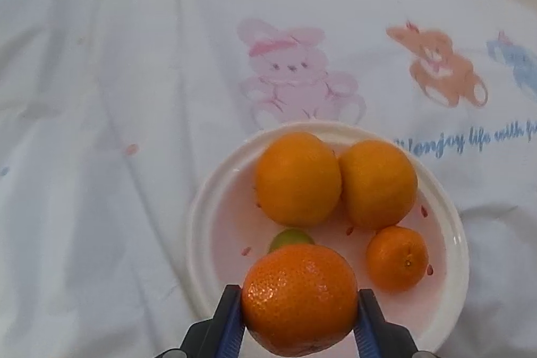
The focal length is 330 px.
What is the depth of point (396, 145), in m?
0.269
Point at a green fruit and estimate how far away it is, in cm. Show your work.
Location: (300, 234)
Edges: (271, 242), (308, 234)
Apparent size = sqrt((308 - 271)^2 + (242 - 234)^2) = 38 px
Real size ≈ 2.5 cm
Depth = focal length * real size / apparent size = 330 * 2.5 / 38 = 21.7 cm
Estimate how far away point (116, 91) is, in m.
0.253
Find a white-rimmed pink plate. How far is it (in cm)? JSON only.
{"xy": [229, 231], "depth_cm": 22.0}
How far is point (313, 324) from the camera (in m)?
0.100
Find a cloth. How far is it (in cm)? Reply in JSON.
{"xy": [99, 93], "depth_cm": 24.8}
